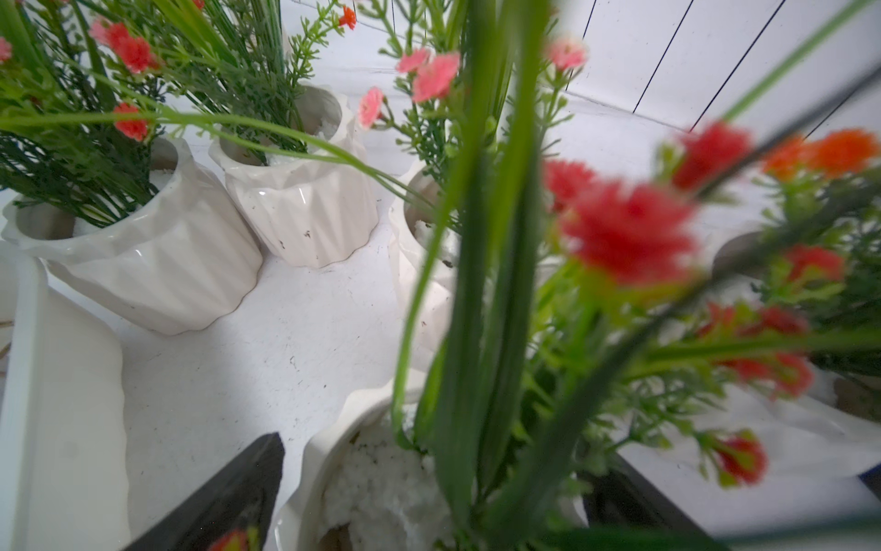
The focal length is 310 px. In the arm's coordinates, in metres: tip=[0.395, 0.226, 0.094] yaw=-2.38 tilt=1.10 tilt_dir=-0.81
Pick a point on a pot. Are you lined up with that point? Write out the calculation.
Pot: at (170, 267)
Spot straight below the gripper: (429, 476)
Gap right in the picture: about -0.139 m
Gap up in the picture: about 0.084 m
Picture right, in the arm's axes = (cos(yaw), sin(yaw)) = (cos(-2.38), sin(-2.38)) = (-0.724, -0.690)
Picture up, in the arm's axes = (-sin(yaw), cos(yaw)) = (0.690, -0.724)
Move = gap right * picture right + gap up * picture up = -0.139 * (-0.724, -0.690) + 0.084 * (0.690, -0.724) = (0.159, 0.035) m
Goal = tip + move = (0.395, 0.226) + (0.159, 0.035) = (0.554, 0.261) m
Length of the move = sqrt(0.159^2 + 0.035^2) = 0.163 m
Lined up (within 0.02 m)? 0.163 >= 0.02, so no
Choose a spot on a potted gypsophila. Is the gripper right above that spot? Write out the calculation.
Potted gypsophila: at (136, 228)
Spot straight below the gripper: (429, 476)
Gap right in the picture: about -0.141 m
Gap up in the picture: about 0.087 m
Picture right, in the arm's axes = (cos(yaw), sin(yaw)) = (cos(-2.38), sin(-2.38)) = (-0.724, -0.690)
Picture up, in the arm's axes = (-sin(yaw), cos(yaw)) = (0.690, -0.724)
Move = gap right * picture right + gap up * picture up = -0.141 * (-0.724, -0.690) + 0.087 * (0.690, -0.724) = (0.162, 0.034) m
Goal = tip + move = (0.395, 0.226) + (0.162, 0.034) = (0.557, 0.260) m
Length of the move = sqrt(0.162^2 + 0.034^2) = 0.166 m
Lined up (within 0.02 m)? 0.166 >= 0.02, so no
